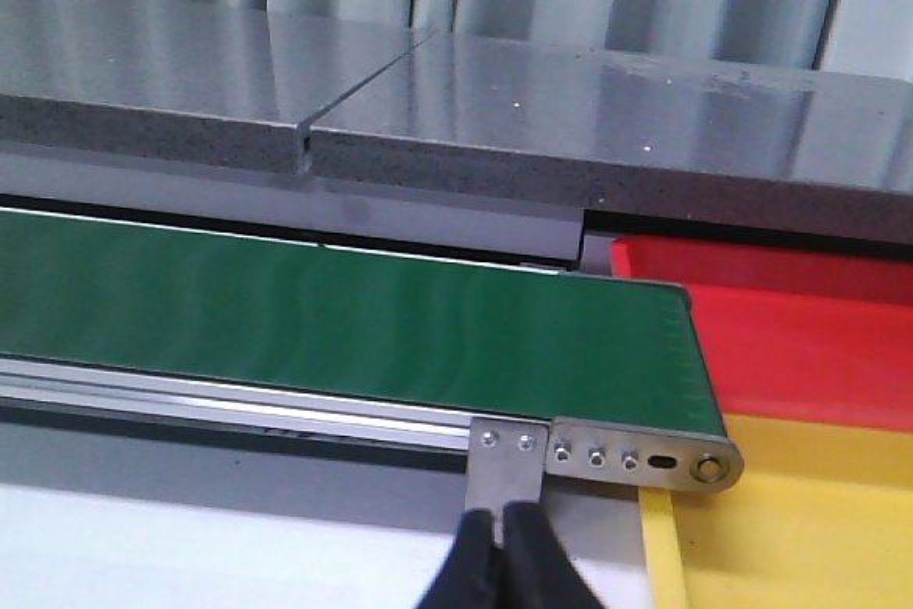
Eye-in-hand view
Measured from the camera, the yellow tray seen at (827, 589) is thirty-four centimetres away.
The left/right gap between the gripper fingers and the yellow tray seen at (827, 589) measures fourteen centimetres to the right.
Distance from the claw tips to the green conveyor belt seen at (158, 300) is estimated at thirty-two centimetres.
